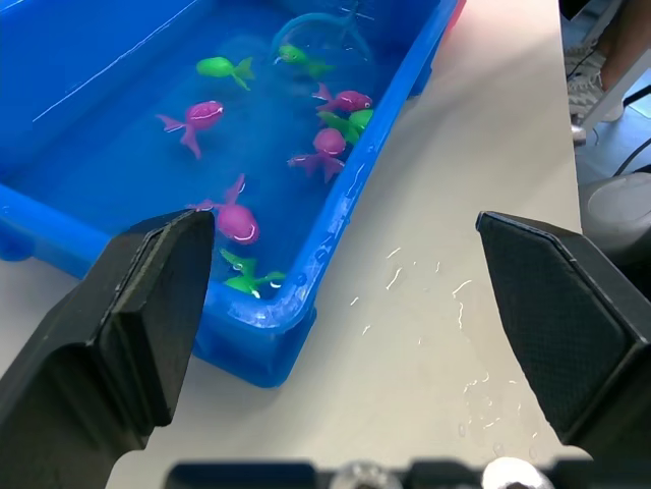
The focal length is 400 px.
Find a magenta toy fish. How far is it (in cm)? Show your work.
Position in the image: (349, 101)
Edges: (313, 95), (367, 108)
Size in the image = √((367 - 313)² + (108 - 95)²) = 56 px
True size ≈ 3.8 cm
Depth = focal length · true size / size in the image = 400 · 3.8 / 56 = 27.1 cm
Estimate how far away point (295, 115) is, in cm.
25.5
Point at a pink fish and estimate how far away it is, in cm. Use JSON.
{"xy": [329, 143], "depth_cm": 23.8}
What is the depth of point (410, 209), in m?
0.253
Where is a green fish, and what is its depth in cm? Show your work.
Position in the image: (211, 66)
Edges: (199, 73), (252, 73)
Size in the image = 252 - 199 = 53 px
True size ≈ 3.4 cm
Depth = focal length · true size / size in the image = 400 · 3.4 / 53 = 25.7 cm
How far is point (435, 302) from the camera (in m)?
0.225
